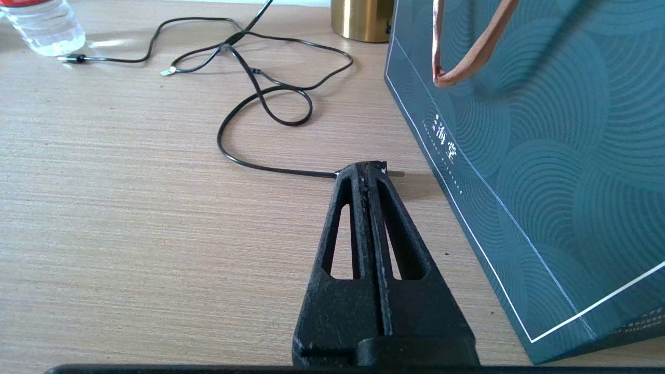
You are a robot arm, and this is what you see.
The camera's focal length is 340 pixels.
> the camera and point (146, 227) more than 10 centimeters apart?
Yes
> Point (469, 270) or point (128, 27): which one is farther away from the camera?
Point (128, 27)
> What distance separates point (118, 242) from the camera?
25.3 centimeters
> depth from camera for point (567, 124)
15.4 centimeters
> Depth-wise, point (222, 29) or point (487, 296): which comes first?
Point (487, 296)
